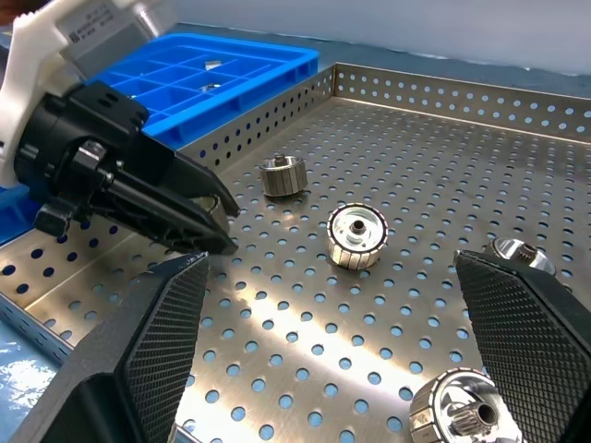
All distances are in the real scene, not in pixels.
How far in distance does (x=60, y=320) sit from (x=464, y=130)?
0.408 m

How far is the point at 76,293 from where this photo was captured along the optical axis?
0.744 feet

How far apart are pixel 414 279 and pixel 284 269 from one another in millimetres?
82

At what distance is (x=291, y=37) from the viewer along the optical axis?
80.6 cm

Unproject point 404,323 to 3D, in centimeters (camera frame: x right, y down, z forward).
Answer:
(6.4, 5.7, 20.5)

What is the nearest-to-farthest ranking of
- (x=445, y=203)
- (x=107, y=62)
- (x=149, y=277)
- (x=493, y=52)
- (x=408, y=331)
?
1. (x=149, y=277)
2. (x=107, y=62)
3. (x=408, y=331)
4. (x=445, y=203)
5. (x=493, y=52)

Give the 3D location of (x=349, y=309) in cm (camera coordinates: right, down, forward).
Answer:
(3.4, 5.1, 21.4)

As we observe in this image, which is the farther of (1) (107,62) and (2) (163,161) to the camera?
(2) (163,161)

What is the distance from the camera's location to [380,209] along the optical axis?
0.291 m

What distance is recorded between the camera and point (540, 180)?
32.3cm

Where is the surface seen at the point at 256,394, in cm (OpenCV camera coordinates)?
(-1.6, 8.2, 17.5)

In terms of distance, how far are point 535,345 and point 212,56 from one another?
559mm

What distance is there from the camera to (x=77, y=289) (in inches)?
9.00

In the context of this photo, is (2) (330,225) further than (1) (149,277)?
Yes

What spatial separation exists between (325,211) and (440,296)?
0.107 m

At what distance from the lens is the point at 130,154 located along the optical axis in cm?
21.5

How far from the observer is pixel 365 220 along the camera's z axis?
0.239m

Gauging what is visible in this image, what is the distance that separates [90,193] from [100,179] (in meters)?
0.012

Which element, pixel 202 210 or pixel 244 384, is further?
pixel 202 210

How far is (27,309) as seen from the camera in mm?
216

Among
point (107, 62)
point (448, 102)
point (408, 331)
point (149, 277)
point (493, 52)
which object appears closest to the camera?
point (149, 277)

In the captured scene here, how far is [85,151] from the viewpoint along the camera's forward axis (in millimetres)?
176

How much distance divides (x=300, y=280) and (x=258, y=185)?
0.118 meters
